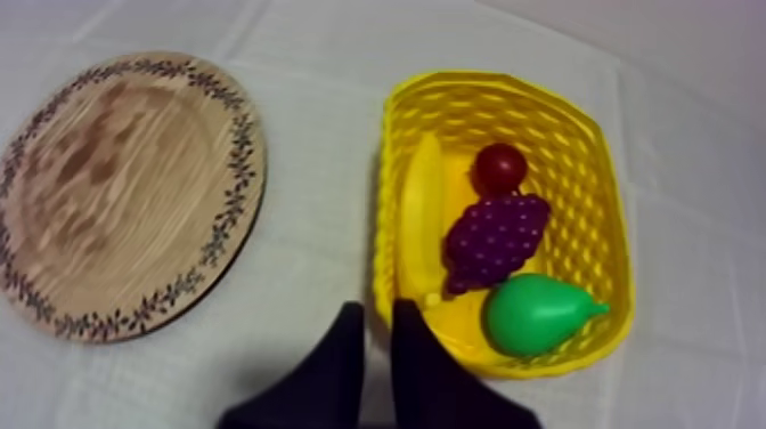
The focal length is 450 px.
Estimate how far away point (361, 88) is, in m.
0.429
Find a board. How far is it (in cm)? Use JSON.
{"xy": [113, 188], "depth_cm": 34.5}
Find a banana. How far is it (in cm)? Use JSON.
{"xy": [422, 217], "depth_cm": 32.6}
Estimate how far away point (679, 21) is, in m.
0.455
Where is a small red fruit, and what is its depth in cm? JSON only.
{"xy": [500, 167], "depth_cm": 36.6}
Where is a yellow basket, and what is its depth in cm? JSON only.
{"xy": [503, 85], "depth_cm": 33.2}
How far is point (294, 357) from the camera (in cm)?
31.6
